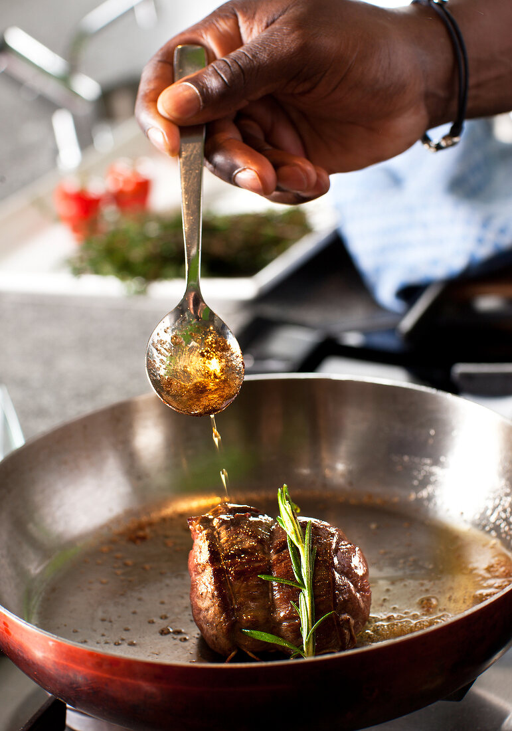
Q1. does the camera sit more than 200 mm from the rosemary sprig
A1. Yes

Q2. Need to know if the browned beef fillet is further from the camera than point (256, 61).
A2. No

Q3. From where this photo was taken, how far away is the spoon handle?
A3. ~548 mm

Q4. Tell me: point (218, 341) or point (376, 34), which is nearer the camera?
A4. Point (218, 341)

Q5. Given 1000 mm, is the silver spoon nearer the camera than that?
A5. Yes

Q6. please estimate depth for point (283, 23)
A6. ~573 mm

